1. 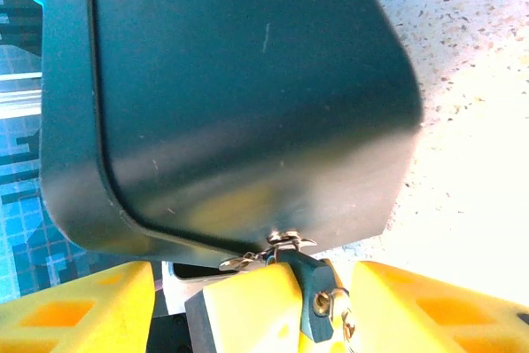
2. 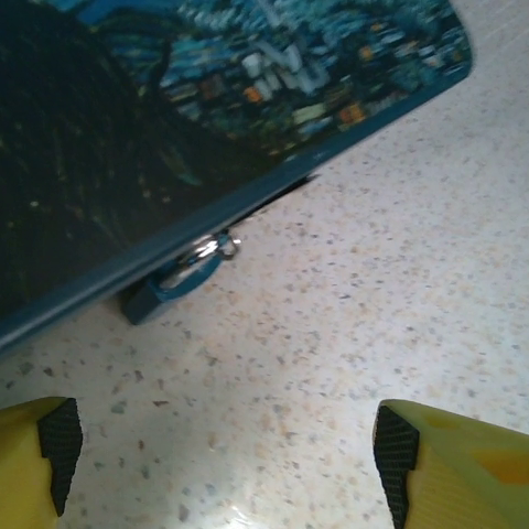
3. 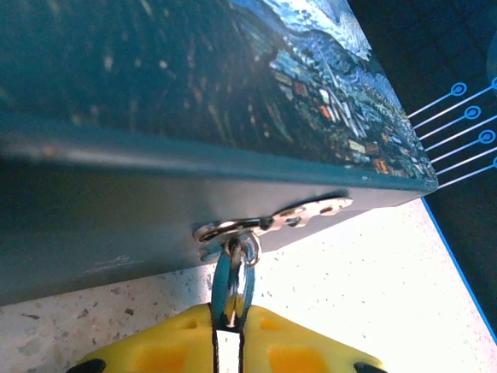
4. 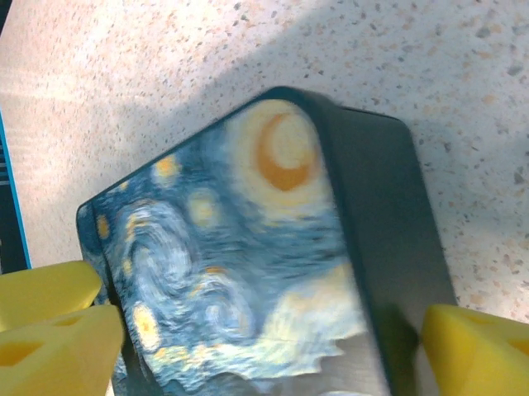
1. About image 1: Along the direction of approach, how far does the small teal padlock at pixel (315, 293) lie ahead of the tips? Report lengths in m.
Roughly 0.010 metres ahead of the tips.
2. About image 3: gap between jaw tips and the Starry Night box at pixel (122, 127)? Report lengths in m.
Approximately 0.070 metres.
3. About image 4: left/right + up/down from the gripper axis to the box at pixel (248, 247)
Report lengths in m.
0.007 metres to the left and 0.018 metres up in the gripper's own frame.
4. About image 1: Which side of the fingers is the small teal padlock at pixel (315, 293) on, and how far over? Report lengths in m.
Roughly 0.021 metres to the right.
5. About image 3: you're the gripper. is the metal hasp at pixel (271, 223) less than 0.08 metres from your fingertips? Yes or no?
yes
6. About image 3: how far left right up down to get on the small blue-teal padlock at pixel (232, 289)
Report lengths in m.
Translate 0.001 metres to the right and 0.017 metres up.
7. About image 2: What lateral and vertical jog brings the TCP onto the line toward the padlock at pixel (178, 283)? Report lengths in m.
Shift 0.012 metres to the left and 0.019 metres up.
